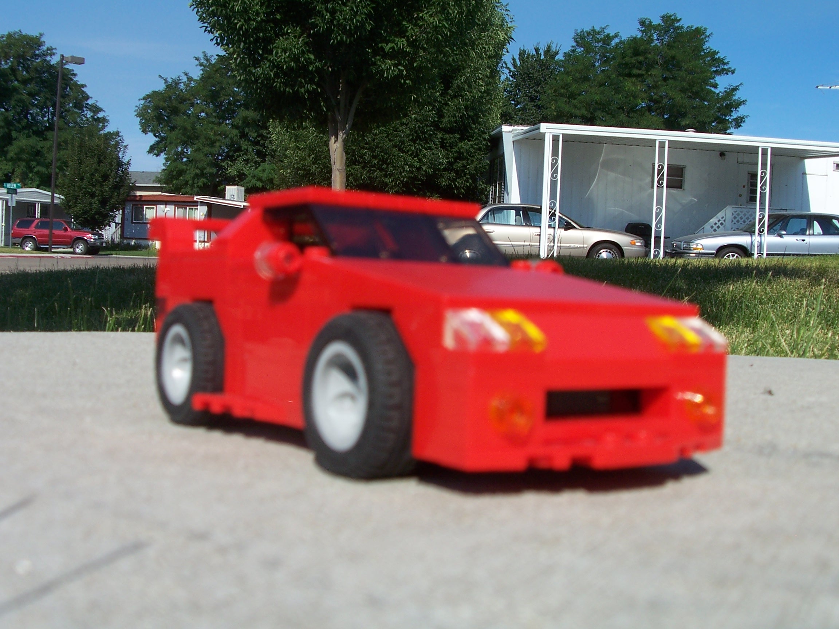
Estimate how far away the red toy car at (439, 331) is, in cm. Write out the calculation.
Edge pixels: (157, 345), (728, 345)
True size ≈ 13.9 cm
Size in pixels = 728 - 157 = 571 px
Focal length ≈ 1020 px
Distance = focal length · true size / size in pixels = 1020 · 13.9 / 571 = 24.8 cm
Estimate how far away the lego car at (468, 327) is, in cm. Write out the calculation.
Edge pixels: (154, 331), (721, 334)
True size ≈ 13.8 cm
Size in pixels = √((721 - 154)² + (334 - 331)²) = 567 px
Distance = focal length · true size / size in pixels = 1020 · 13.8 / 567 = 24.8 cm
